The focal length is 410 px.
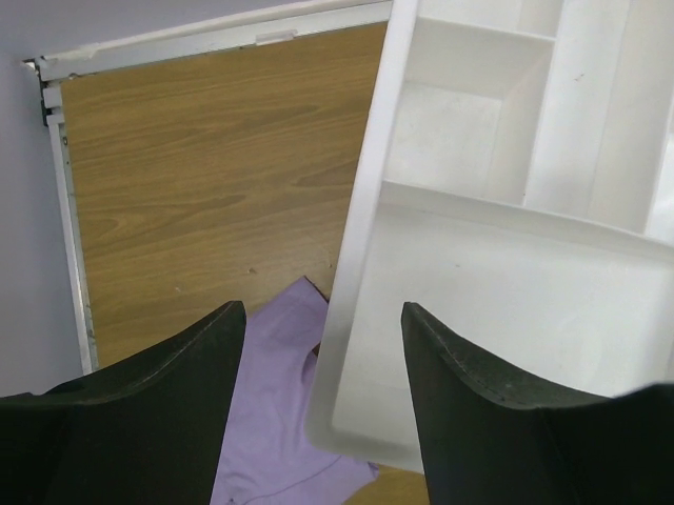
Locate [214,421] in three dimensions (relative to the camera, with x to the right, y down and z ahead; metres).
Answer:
(-0.035, 0.046, 0.115)

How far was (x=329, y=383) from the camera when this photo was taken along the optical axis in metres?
0.147

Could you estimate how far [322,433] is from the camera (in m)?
0.147

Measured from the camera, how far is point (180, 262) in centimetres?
41.9

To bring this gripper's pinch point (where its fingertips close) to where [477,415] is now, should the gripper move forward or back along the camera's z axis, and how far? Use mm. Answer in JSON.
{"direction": "back", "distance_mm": 80}

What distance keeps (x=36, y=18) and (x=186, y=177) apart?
19.9cm

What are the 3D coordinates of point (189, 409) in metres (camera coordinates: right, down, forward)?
(-0.035, 0.036, 0.096)

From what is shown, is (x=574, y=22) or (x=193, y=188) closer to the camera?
(x=574, y=22)

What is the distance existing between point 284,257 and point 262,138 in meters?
0.122

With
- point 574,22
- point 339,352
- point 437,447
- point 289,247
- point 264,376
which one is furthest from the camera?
point 289,247

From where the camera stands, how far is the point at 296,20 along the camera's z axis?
42.2 cm

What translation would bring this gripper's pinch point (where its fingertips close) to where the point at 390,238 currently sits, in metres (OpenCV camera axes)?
(0.030, -0.028, 0.049)

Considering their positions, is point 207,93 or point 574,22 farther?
point 207,93

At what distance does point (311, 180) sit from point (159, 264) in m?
0.177

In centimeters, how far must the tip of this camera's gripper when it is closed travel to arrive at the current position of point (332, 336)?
1.0

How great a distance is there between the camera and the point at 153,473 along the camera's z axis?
0.257ft

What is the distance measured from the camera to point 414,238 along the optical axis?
0.648ft

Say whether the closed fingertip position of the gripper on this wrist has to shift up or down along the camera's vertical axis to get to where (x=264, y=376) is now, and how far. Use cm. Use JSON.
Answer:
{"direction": "down", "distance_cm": 8.9}

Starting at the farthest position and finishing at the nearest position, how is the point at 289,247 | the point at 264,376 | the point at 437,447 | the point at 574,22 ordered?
the point at 289,247, the point at 264,376, the point at 574,22, the point at 437,447

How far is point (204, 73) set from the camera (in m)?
0.418

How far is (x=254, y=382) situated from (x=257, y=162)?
0.702 ft

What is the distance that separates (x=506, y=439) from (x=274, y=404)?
1.126ft

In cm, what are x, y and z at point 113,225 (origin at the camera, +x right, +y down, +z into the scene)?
(-23.4, -3.3, 42.3)

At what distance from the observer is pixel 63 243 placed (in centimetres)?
44.8

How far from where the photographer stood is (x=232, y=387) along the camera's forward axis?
13.3 centimetres

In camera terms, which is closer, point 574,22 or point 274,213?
point 574,22

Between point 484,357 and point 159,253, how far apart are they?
0.393 m
